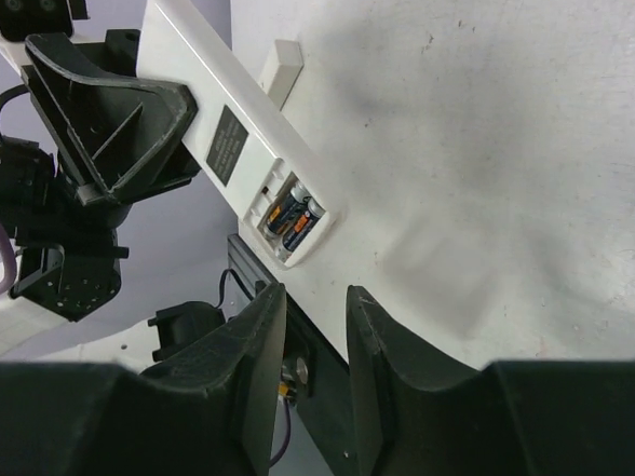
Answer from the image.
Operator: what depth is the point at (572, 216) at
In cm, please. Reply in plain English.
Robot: Roughly 17.4cm from the viewpoint.
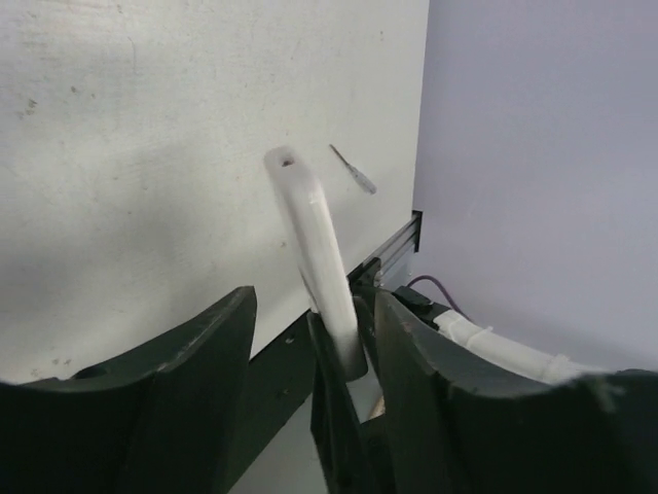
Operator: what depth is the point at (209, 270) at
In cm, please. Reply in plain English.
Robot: Roughly 34.6cm from the viewpoint.
